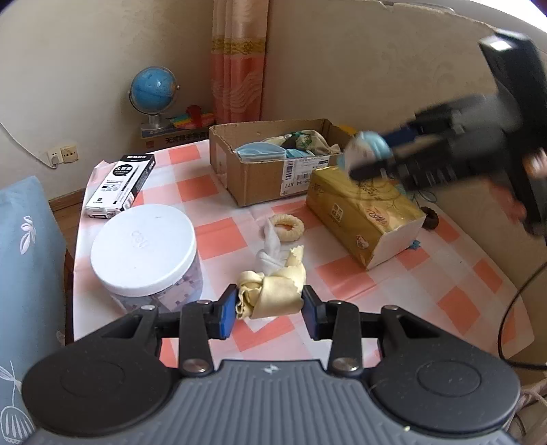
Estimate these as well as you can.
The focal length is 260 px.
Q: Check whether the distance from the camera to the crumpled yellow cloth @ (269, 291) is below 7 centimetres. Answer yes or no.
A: no
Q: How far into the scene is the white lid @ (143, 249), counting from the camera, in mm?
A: 191 millimetres
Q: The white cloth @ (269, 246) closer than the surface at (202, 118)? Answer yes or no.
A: yes
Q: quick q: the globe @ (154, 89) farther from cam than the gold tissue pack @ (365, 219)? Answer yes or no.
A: yes
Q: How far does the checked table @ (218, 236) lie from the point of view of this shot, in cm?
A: 30.5 centimetres
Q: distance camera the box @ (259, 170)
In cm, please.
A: 30.8 centimetres
